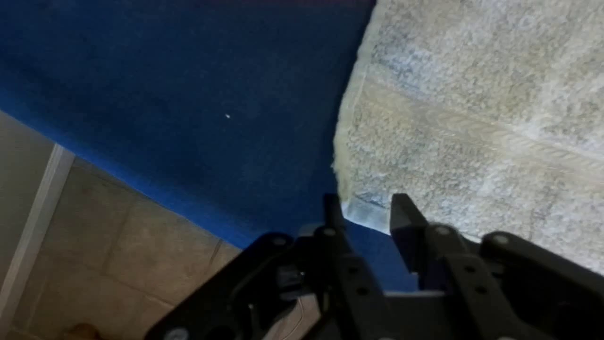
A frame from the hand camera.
Need depth of the cloth @ (x=486, y=117) from the camera. Reply in plain English. It may not be in the frame, in which case answer "missing".

The z-distance from the camera to the cloth @ (x=486, y=117) is 0.176 metres.

Find the distance between point (x=445, y=151) and the camera. Reply in plain English.

Point (x=445, y=151) has a depth from the camera of 0.178 metres.

